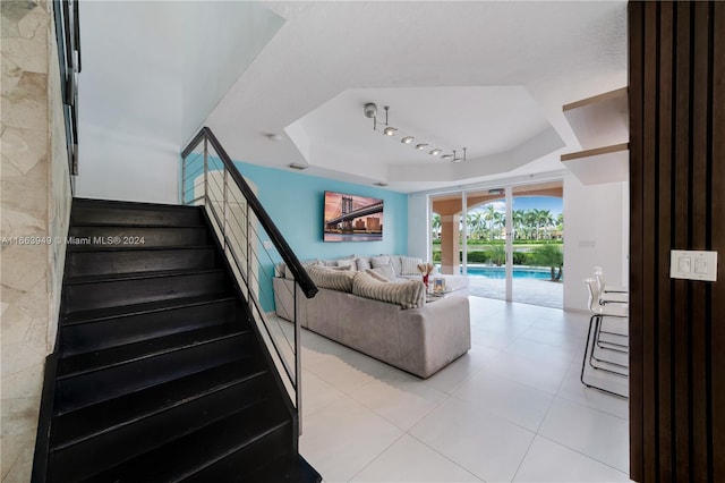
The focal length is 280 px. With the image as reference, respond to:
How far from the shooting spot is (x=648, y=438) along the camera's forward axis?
4.32 feet

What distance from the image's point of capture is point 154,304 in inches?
70.9

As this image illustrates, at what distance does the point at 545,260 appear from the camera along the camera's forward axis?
5.77m

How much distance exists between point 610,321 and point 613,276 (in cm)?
76

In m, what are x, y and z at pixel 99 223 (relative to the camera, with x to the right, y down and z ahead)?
(-2.04, -0.14, 2.15)

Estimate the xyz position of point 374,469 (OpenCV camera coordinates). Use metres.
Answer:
(0.06, 1.24, 1.51)

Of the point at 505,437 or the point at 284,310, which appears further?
the point at 284,310

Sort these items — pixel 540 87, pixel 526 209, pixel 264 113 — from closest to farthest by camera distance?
pixel 540 87 → pixel 264 113 → pixel 526 209

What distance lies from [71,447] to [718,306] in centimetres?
268

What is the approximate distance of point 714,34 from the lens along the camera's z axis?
1158 millimetres

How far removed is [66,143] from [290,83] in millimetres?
1459

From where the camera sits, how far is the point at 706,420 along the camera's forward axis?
1.18 metres

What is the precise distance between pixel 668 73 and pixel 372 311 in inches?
99.6

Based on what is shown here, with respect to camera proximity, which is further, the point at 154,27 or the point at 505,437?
the point at 154,27

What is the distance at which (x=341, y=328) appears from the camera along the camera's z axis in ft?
10.6

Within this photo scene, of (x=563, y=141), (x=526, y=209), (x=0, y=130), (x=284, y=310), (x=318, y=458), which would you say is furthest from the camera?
(x=526, y=209)

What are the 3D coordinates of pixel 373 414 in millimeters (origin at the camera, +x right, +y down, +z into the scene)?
(77, 1234, 1984)

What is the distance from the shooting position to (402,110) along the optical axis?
3484 mm

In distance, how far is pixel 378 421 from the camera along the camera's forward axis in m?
1.91

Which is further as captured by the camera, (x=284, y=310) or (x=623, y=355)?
(x=284, y=310)

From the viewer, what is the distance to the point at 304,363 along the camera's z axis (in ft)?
9.20

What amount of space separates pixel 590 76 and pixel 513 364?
2513 mm

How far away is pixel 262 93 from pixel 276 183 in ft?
8.22
